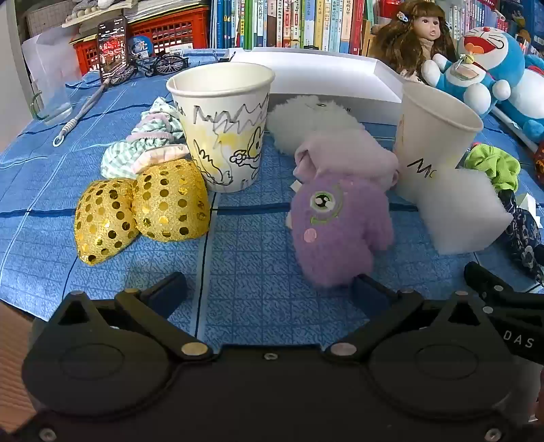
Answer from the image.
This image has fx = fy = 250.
Which one is closer up, the point at (485, 210) or the point at (98, 124)?
the point at (485, 210)

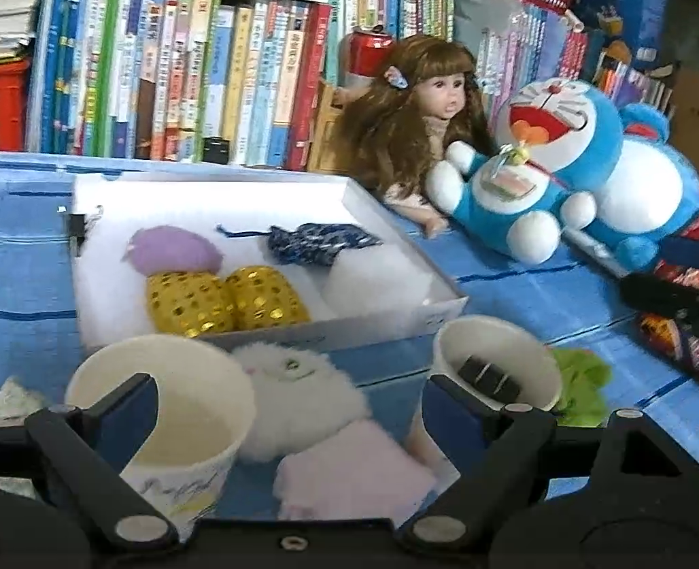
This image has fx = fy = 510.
Which one is closer up, the point at (165, 8) or the point at (452, 325)?
the point at (452, 325)

